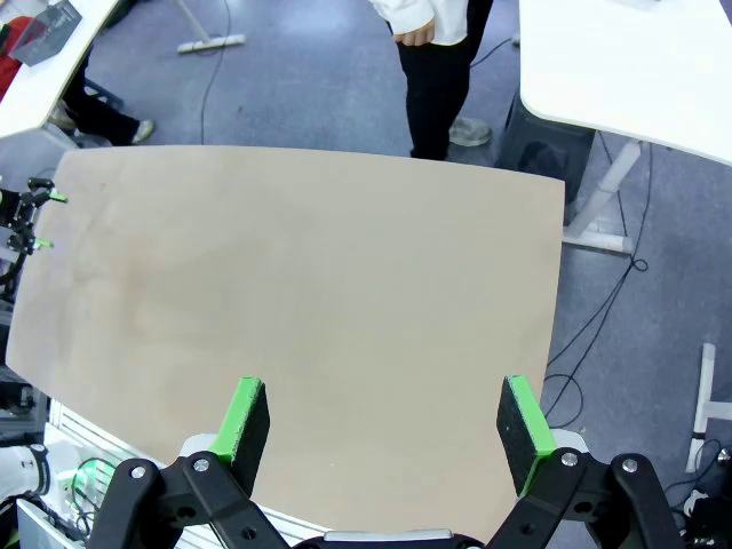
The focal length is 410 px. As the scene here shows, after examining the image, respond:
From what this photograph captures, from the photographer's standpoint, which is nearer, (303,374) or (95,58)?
(303,374)

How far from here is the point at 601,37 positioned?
2.131 ft

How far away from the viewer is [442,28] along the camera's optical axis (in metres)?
0.784

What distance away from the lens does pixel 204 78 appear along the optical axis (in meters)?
2.014

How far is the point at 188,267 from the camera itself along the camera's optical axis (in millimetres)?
696

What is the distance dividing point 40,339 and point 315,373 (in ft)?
2.308

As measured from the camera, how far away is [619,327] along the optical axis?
4.363ft

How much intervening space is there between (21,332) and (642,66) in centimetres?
153.4

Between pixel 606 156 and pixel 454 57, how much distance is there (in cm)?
95.7

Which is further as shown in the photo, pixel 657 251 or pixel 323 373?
pixel 657 251

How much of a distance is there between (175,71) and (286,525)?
2461 mm

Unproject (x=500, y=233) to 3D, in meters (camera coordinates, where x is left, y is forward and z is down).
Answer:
(-0.199, 0.601, -0.075)

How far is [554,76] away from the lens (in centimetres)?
65.0

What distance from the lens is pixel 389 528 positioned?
21.00 inches

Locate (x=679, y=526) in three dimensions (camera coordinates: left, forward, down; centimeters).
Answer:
(-121.0, 106.7, 94.4)

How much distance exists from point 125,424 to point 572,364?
1375 millimetres

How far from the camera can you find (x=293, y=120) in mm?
1804

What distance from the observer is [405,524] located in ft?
1.745

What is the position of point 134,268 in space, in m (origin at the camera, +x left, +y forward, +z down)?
(0.460, 0.723, -0.031)

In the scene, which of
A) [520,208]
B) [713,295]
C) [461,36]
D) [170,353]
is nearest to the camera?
[520,208]

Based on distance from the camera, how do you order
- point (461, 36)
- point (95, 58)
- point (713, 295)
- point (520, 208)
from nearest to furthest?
point (520, 208)
point (461, 36)
point (713, 295)
point (95, 58)

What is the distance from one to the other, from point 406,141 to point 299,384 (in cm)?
131.9
